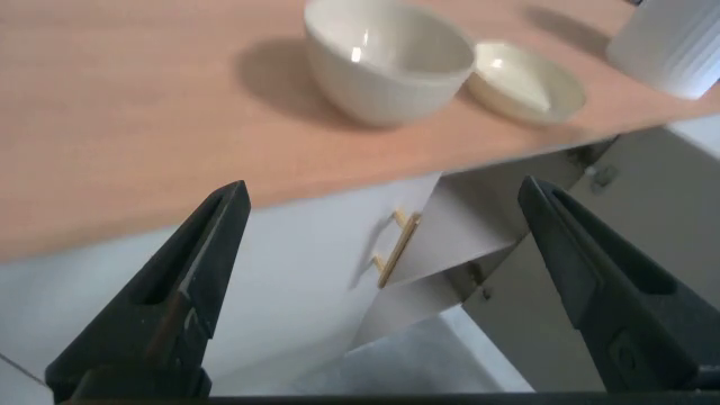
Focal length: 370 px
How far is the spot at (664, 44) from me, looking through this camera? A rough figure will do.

528 mm

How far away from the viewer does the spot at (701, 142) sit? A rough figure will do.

533 mm

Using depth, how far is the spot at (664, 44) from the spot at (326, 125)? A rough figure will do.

541 mm

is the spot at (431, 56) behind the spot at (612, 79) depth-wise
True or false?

false

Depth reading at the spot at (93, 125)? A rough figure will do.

254 mm

